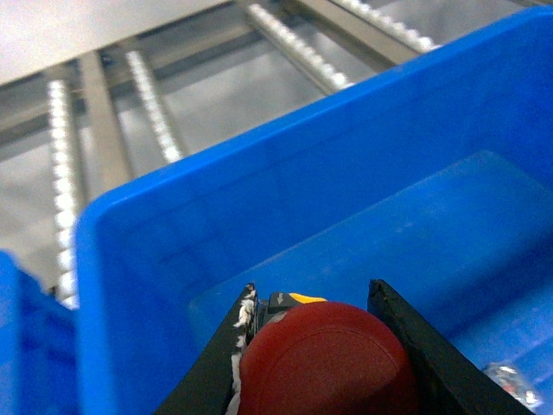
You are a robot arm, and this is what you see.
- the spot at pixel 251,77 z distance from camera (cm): 84.9
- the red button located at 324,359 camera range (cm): 6.8
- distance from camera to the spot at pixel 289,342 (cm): 6.9
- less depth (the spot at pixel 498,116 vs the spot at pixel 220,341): spot at pixel 220,341
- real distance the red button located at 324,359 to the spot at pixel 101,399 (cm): 14.0
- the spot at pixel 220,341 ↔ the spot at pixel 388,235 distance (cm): 32.0
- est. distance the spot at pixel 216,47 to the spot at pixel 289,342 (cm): 84.6
